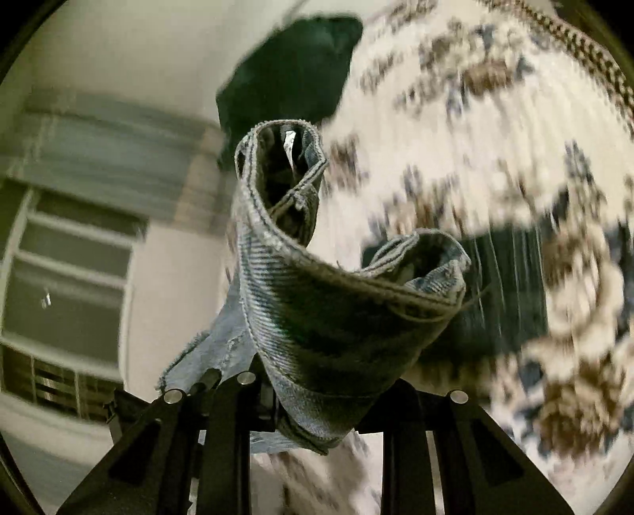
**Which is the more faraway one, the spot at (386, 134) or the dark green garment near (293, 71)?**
dark green garment near (293, 71)

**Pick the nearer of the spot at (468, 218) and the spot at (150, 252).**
spot at (468, 218)

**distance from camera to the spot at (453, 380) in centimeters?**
27.9

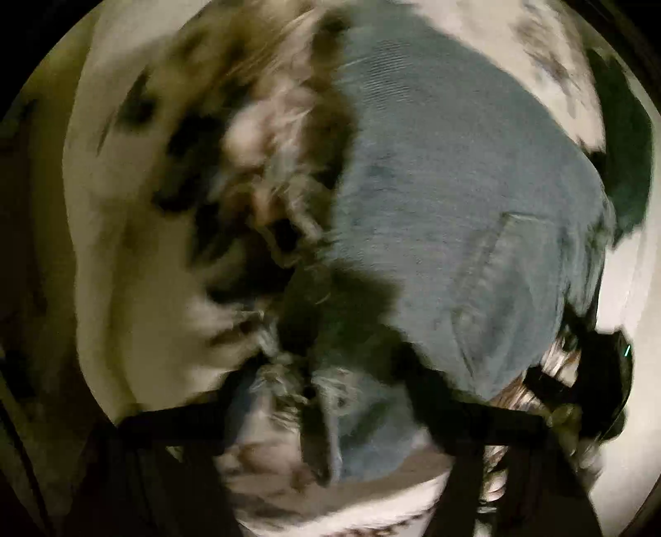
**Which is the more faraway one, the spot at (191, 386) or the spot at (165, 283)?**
spot at (191, 386)

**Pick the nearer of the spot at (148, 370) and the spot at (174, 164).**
spot at (174, 164)

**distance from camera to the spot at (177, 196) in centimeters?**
15.5

